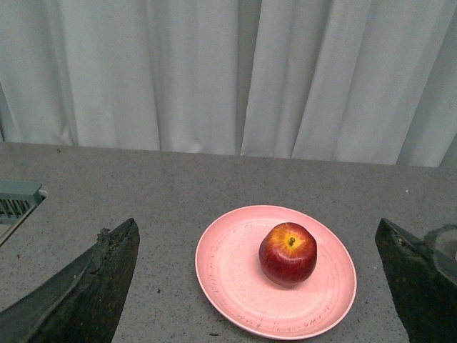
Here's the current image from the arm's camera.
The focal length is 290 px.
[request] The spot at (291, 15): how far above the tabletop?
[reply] Relative to the tabletop, the height of the spot at (291, 15) is 31.2 cm.
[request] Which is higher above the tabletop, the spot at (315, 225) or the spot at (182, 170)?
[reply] The one that's higher is the spot at (315, 225).
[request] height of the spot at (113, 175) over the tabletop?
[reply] Measured up from the tabletop, the spot at (113, 175) is at 0.0 cm.
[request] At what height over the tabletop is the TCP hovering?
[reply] The fingertips are 28.0 cm off the tabletop.
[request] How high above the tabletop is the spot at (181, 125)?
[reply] Relative to the tabletop, the height of the spot at (181, 125) is 6.7 cm.
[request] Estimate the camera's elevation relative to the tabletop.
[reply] The camera is 35.2 cm above the tabletop.
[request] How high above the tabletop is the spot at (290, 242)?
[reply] Relative to the tabletop, the height of the spot at (290, 242) is 7.6 cm.
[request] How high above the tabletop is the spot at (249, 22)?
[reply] Measured up from the tabletop, the spot at (249, 22) is at 29.3 cm.
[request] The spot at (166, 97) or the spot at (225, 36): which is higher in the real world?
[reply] Of the spot at (166, 97) and the spot at (225, 36), the spot at (225, 36) is higher.
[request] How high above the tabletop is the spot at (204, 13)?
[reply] Relative to the tabletop, the height of the spot at (204, 13) is 30.5 cm.
